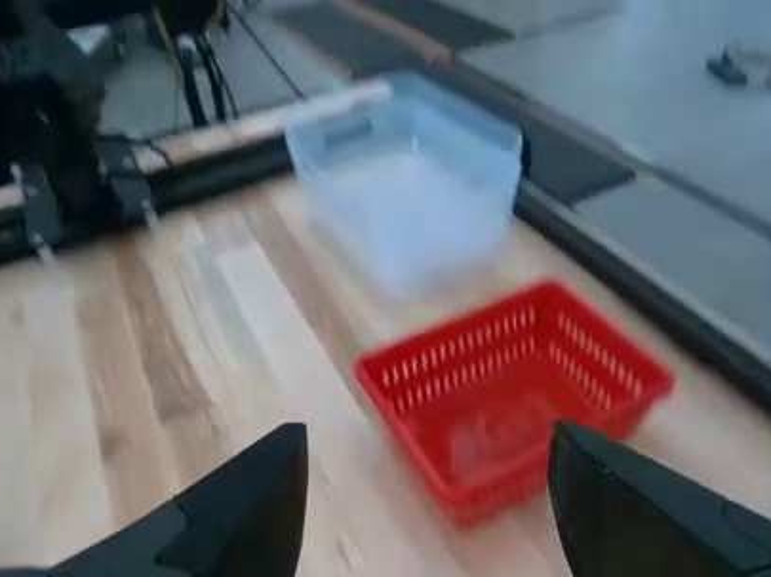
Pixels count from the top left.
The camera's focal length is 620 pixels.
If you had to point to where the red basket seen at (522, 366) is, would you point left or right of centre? Right
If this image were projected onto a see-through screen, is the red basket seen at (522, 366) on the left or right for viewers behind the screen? Left
